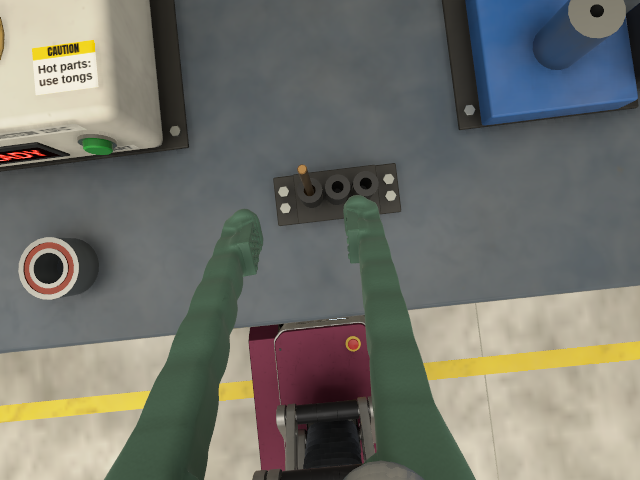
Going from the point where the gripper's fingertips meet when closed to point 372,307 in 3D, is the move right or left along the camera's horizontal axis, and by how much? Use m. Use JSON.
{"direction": "right", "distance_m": 0.026}

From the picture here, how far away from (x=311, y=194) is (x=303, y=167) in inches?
3.57

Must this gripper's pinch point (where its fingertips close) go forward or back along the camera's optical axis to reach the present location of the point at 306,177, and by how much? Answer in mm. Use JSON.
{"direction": "forward", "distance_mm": 75}

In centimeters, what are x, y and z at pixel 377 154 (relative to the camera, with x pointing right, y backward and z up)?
(7.0, -36.5, 10.4)

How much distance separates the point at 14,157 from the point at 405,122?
45.0cm

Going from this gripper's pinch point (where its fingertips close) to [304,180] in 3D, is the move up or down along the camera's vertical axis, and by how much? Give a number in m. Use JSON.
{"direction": "up", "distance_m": 0.042}

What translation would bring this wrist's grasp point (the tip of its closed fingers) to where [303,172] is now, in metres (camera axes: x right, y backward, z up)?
(-0.003, -0.060, 0.043)

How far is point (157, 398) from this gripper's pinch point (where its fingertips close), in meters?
0.117

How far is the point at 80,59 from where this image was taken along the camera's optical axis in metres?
0.276

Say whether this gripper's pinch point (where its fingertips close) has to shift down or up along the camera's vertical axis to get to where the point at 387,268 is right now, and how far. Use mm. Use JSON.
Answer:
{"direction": "down", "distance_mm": 19}

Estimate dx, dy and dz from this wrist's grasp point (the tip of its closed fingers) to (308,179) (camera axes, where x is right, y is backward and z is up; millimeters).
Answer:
(0, -86, 43)

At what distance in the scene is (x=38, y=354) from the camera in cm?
125.2

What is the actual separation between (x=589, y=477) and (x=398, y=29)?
1.712 m

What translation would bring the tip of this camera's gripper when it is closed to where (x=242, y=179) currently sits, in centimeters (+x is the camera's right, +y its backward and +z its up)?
(-8.6, -19.7, 6.6)

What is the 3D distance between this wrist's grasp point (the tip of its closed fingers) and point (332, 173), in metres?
0.200

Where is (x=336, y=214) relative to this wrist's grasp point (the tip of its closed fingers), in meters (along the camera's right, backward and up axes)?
(0.030, -0.184, 0.021)

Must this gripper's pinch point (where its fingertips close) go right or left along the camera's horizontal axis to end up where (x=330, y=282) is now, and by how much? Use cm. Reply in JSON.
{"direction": "right", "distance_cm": 2.3}

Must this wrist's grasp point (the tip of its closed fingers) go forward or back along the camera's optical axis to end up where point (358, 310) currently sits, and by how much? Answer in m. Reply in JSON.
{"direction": "forward", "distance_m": 0.187}

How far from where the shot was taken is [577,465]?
1165 millimetres

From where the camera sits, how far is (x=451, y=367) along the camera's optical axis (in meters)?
1.192
